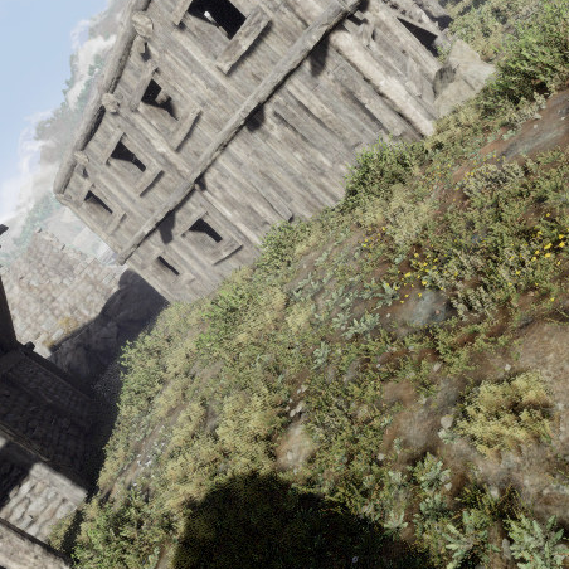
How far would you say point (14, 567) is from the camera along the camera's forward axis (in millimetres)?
5684

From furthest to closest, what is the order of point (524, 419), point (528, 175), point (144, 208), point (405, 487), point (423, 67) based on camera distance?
point (144, 208) → point (423, 67) → point (528, 175) → point (405, 487) → point (524, 419)

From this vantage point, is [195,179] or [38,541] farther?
[195,179]

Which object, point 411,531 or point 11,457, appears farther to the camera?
point 11,457

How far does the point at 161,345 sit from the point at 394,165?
771 cm

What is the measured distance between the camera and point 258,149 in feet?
27.1

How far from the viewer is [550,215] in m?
3.89

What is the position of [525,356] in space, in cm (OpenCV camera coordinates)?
(170, 50, 314)

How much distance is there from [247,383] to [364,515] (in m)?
3.19

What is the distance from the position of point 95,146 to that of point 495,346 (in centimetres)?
1010

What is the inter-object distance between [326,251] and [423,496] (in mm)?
4602

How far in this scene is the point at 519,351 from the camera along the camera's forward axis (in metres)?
3.21

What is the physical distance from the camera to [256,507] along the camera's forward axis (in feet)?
13.7

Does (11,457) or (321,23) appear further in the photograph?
(11,457)

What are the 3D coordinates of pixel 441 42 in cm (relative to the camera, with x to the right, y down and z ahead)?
(380, -597, 989)

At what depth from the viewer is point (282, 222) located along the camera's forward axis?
8750mm

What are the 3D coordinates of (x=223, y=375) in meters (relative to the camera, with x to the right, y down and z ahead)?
(-1.07, 1.53, 6.94)

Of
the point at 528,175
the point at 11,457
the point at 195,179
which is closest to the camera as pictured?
the point at 528,175

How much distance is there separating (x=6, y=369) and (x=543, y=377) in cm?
1158

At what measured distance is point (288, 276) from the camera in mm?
7538

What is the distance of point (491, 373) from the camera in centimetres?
326

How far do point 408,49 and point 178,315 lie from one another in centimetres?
944

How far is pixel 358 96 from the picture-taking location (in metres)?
6.93
